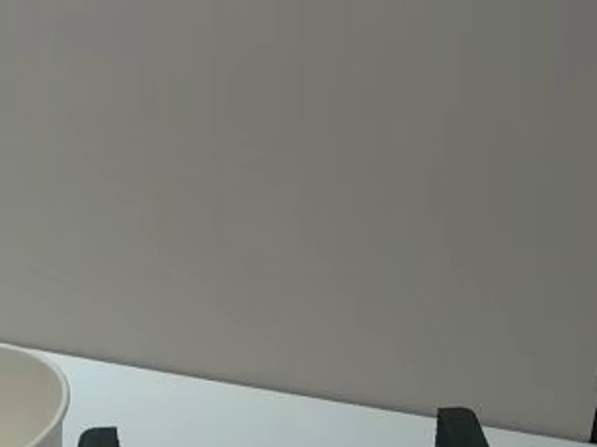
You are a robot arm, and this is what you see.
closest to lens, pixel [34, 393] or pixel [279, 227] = pixel [34, 393]
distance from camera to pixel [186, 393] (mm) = 461
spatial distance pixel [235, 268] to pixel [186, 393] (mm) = 81
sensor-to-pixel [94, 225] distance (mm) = 465
